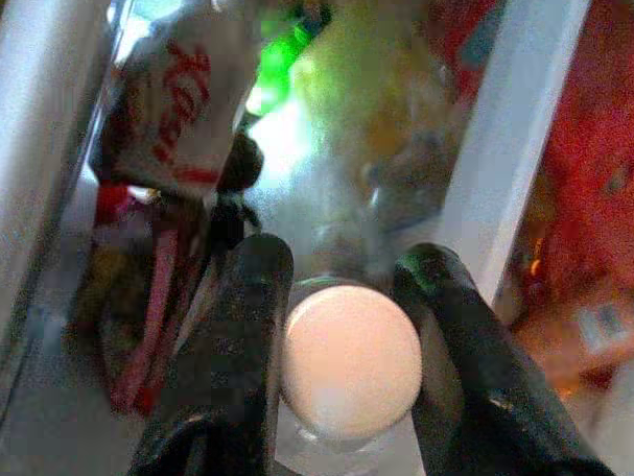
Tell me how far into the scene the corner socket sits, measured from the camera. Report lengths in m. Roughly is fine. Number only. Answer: no corner socket in this image
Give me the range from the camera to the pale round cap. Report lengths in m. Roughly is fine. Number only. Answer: 0.07
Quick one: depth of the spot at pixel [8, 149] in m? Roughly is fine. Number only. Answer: 0.08
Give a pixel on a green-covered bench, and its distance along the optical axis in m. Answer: no green-covered bench in this image
